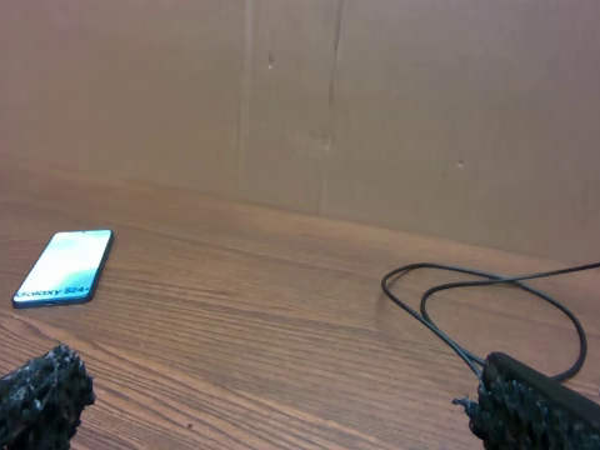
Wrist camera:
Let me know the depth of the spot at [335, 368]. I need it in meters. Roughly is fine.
Roughly 0.36 m from the viewpoint.
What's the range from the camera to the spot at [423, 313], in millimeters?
It's 437 mm away.
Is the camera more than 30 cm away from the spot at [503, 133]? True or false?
true
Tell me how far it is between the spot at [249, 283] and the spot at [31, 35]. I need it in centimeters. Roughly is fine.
Close to 65 cm.
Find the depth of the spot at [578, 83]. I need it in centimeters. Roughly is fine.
Estimated at 50 cm.
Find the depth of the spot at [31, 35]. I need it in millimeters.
Maybe 713 mm.
